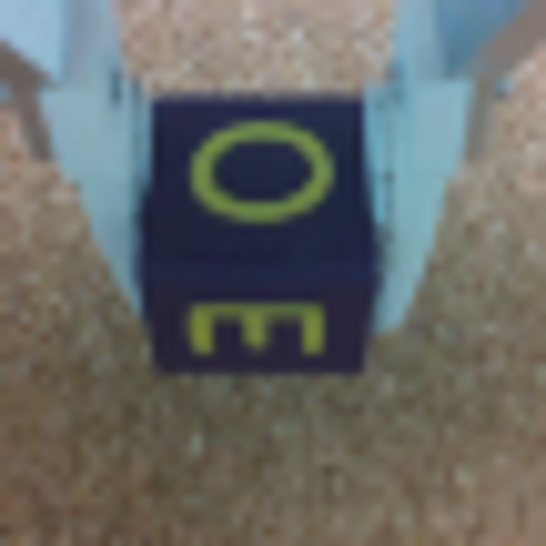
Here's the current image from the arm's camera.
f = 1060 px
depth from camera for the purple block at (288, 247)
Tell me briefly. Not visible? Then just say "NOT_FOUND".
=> Close to 16.5 centimeters.
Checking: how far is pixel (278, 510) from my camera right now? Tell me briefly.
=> 20.2 centimeters.
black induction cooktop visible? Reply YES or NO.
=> NO.
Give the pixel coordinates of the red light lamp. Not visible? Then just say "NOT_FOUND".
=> NOT_FOUND
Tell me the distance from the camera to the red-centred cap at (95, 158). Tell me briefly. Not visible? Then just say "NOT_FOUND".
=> NOT_FOUND
